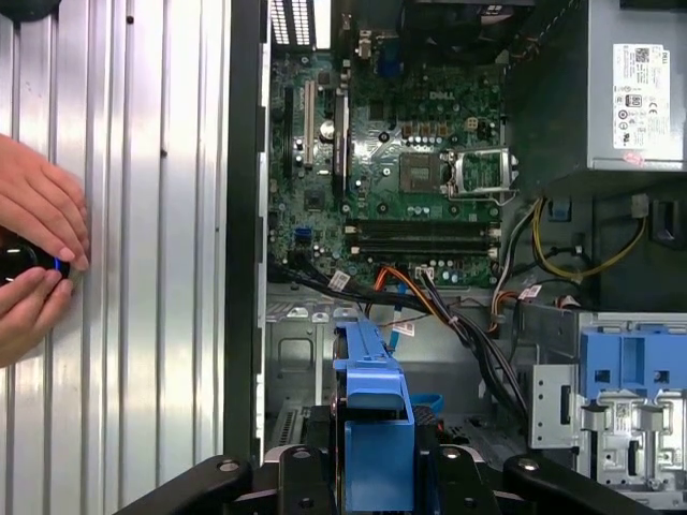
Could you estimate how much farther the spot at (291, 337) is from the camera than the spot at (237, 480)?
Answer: That's about 35.5 centimeters.
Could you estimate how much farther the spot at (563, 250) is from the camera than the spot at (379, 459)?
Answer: That's about 33.3 centimeters.
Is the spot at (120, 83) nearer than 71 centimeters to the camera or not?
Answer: yes
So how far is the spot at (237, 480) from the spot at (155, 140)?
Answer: It's about 43.9 centimeters.
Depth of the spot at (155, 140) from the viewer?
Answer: It's roughly 46.0 centimeters from the lens.
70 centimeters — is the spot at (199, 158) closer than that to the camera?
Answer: yes
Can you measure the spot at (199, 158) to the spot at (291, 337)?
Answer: Looks like 21.8 centimeters.
